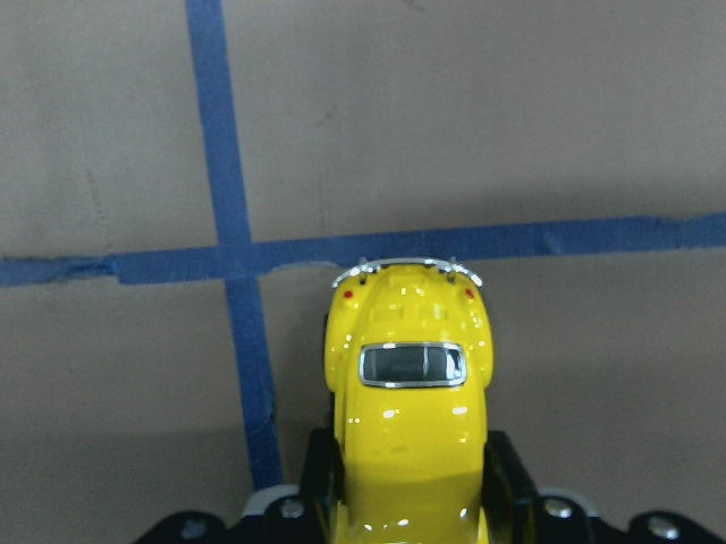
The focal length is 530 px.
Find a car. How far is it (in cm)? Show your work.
Pixel: (410, 348)
Endpoints: (334, 400), (484, 400)
Size in the image = 484 - 334 = 150 px
Real size ≈ 3.8 cm
Distance = focal length × real size / size in the image = 530 × 3.8 / 150 = 13.4 cm
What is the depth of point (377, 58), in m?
0.15
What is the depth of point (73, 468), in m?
0.17
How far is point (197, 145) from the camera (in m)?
0.15
